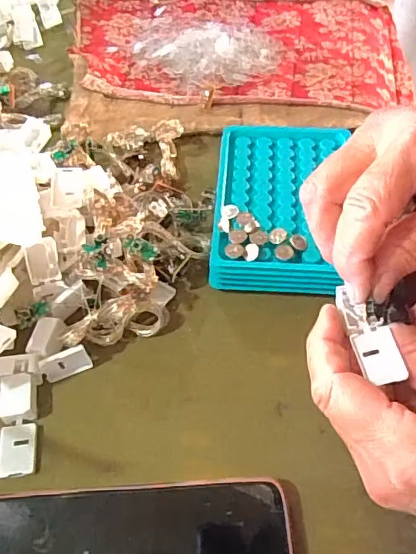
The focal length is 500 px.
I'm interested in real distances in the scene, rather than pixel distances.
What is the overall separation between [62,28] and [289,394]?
1.460ft

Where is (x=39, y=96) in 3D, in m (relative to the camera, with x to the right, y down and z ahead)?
(-0.149, -0.161, 0.441)

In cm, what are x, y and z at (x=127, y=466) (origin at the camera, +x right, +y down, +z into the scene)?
(-4.3, 10.1, 27.5)

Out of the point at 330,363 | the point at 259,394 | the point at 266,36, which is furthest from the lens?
the point at 266,36

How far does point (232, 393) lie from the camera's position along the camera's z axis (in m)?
0.296

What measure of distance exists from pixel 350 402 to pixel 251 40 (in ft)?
1.240

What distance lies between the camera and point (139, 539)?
0.808 ft

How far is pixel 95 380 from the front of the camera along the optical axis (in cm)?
30.2

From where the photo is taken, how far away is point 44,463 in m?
0.278

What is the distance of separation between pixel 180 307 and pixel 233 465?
0.335 ft

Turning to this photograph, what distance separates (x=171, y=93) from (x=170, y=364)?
251mm

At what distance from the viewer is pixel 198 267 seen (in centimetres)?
34.6

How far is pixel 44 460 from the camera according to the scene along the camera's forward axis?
27.9 cm

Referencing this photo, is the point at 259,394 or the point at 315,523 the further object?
the point at 259,394

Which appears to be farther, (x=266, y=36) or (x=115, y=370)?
(x=266, y=36)

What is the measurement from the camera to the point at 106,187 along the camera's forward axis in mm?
337

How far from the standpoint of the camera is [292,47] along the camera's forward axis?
0.469m

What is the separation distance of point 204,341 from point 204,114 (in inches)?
8.09

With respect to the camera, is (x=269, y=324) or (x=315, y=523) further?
(x=269, y=324)

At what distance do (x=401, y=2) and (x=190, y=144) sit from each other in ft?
4.588

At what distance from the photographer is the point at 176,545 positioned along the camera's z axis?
0.801 feet

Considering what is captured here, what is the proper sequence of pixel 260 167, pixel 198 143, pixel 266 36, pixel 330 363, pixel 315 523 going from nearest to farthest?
pixel 330 363, pixel 315 523, pixel 260 167, pixel 198 143, pixel 266 36

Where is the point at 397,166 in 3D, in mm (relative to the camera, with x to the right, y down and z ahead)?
(84, -50, 222)
